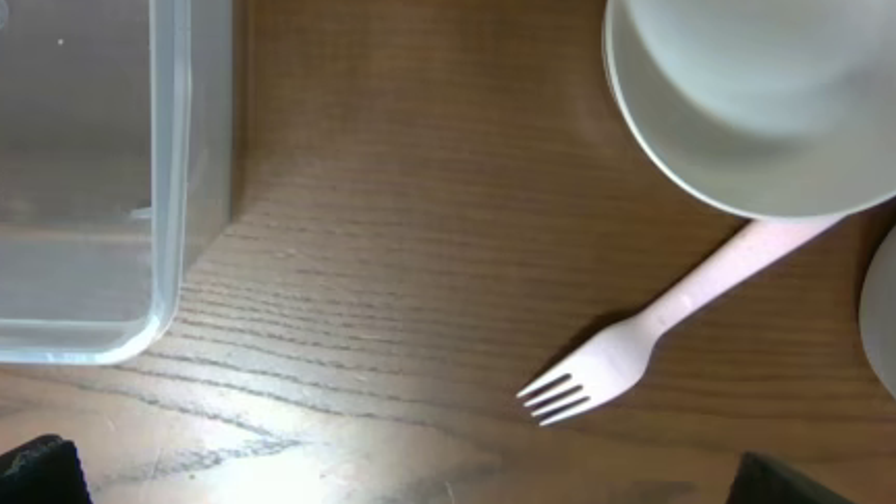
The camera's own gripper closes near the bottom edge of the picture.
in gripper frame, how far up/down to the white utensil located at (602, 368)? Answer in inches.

2.9 in down.

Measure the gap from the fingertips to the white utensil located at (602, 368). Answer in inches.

7.1 in.

